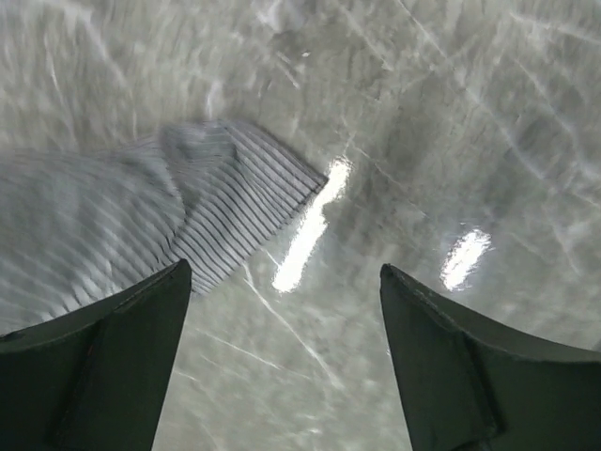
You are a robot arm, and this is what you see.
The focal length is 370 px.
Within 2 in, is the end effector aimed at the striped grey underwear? nope
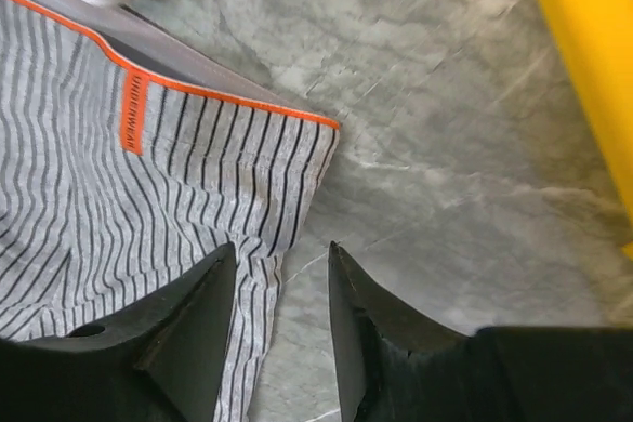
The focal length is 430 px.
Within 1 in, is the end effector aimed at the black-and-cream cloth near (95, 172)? nope
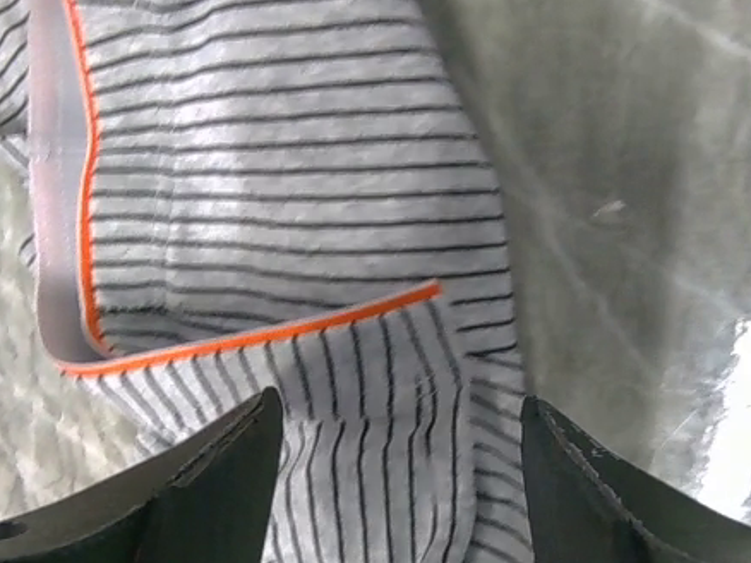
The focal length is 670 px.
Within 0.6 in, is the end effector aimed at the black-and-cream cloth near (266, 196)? nope
